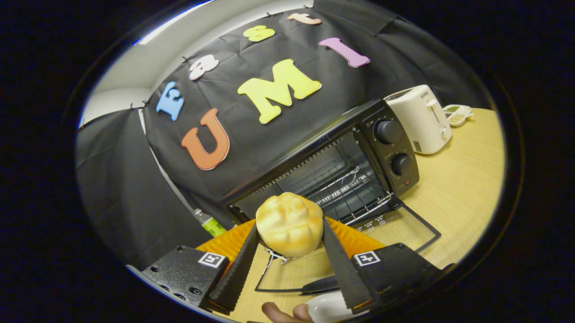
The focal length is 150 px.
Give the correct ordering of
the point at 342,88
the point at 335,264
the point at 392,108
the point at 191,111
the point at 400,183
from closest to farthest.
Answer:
the point at 335,264
the point at 400,183
the point at 392,108
the point at 342,88
the point at 191,111

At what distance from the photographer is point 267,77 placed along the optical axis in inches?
22.82

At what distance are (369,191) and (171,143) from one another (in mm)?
1037

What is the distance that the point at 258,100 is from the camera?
603 mm

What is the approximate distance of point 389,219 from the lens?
0.190 m

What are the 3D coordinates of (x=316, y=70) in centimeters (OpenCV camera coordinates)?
(12.0, -51.6, 53.5)

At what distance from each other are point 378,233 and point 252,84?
2.585ft

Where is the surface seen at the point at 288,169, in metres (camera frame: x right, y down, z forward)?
(-0.003, 0.004, 0.194)

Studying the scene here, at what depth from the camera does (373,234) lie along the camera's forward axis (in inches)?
7.32

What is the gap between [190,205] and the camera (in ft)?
2.478

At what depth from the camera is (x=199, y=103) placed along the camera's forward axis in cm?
64.4

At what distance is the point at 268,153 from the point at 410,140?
532 millimetres

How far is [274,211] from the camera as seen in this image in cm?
12.3

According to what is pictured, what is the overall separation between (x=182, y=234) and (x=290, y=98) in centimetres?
99.9

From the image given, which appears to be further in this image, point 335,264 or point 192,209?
point 192,209

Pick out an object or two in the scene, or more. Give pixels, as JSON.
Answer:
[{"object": "open toaster oven", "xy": [332, 166]}]

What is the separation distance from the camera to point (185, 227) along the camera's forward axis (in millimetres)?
631

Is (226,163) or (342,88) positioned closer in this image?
(342,88)
